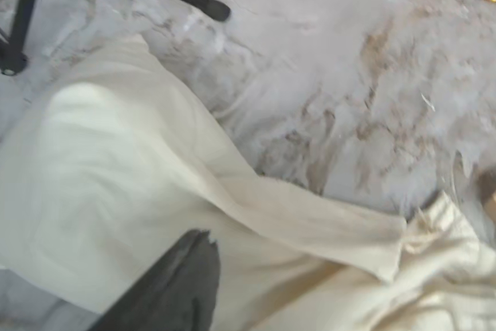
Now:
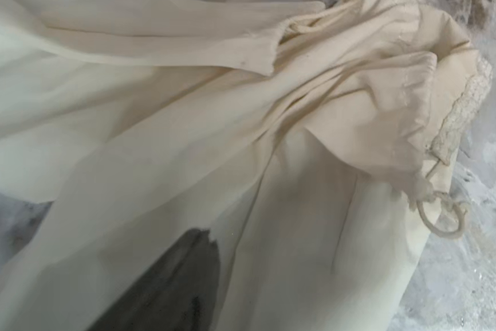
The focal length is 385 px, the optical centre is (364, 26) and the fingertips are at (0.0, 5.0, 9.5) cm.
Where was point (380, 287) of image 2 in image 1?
out of view
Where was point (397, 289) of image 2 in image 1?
out of view
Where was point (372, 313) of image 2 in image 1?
out of view
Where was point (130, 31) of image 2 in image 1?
[285, 216]
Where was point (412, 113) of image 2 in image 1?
out of view
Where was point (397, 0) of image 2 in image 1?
[463, 235]
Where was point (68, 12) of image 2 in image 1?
[240, 187]
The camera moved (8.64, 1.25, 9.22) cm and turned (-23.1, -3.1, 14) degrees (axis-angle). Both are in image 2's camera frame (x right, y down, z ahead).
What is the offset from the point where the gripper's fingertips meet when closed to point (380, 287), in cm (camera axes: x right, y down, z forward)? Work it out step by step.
In image 1: out of view, so can't triangulate
Depth ≈ 16.5 cm
Right of the camera ≈ 0.7 cm
Down from the camera ≈ 10.4 cm
Offset = (right, down, depth) − fingertips = (0.7, 10.4, 16.5) − (0.0, 5.0, 9.5) = (0.7, 5.4, 7.0) cm
Is that point where the fingertips would close? no
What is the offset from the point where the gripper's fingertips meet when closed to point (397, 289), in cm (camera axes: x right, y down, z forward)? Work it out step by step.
In image 1: out of view, so can't triangulate
Depth ≈ 17.1 cm
Right of the camera ≈ 1.5 cm
Down from the camera ≈ 10.9 cm
Offset = (right, down, depth) − fingertips = (1.5, 10.9, 17.1) − (0.0, 5.0, 9.5) = (1.5, 5.9, 7.6) cm
Is that point where the fingertips would close? no
